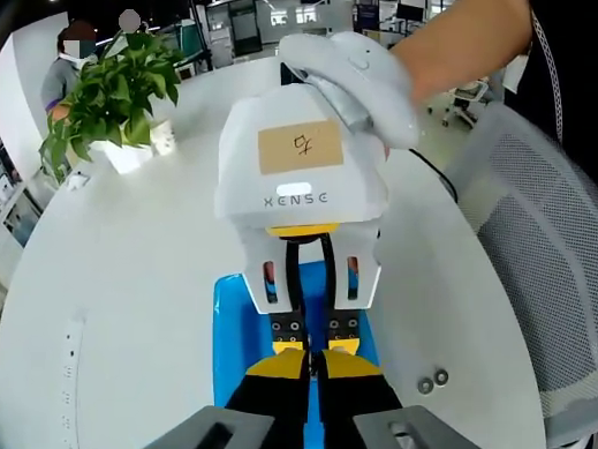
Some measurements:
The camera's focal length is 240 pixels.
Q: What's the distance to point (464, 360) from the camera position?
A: Approx. 16.5 centimeters.
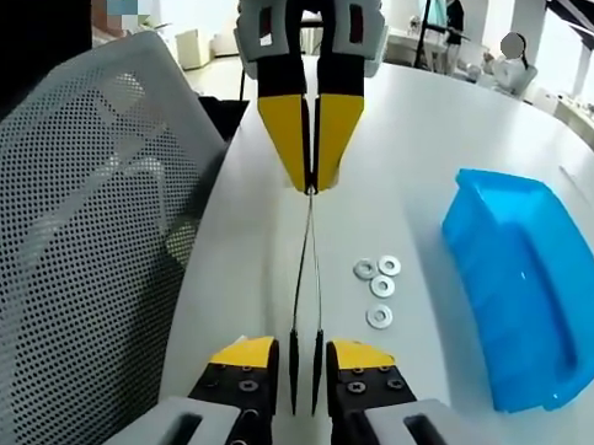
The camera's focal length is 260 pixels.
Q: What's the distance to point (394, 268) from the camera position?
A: Approx. 16.3 centimeters.
